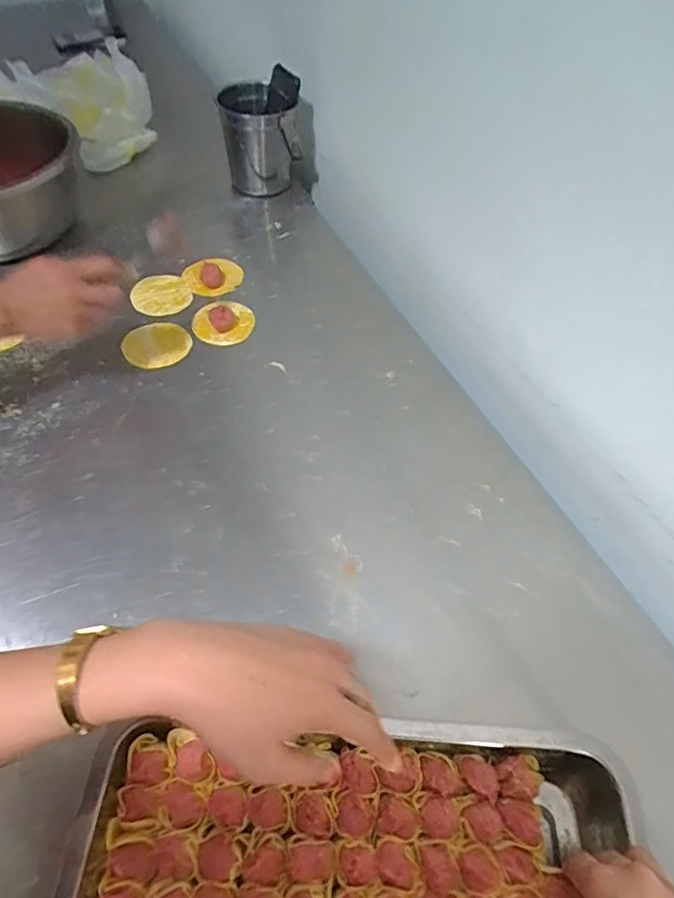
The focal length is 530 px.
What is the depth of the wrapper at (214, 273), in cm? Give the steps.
Opposite edges: (185, 282), (243, 271)
True span ≈ 8.7 cm
Apparent span = sqrt((243 - 185)^2 + (282 - 271)^2) = 59 px
Depth = focal length * true span / apparent span = 530 * 8.7 / 59 = 78.2 cm
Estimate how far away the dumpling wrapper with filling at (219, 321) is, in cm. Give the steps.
Opposite edges: (191, 324), (255, 324)
True span ≈ 8.7 cm
Apparent span = 255 - 191 = 64 px
Depth = focal length * true span / apparent span = 530 * 8.7 / 64 = 72.0 cm
